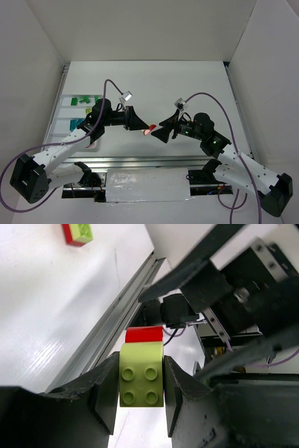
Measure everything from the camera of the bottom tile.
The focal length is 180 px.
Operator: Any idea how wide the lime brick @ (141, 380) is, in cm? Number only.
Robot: 3
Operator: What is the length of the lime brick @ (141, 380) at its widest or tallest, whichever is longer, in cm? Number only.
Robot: 5
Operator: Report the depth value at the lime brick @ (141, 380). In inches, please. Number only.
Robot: 5
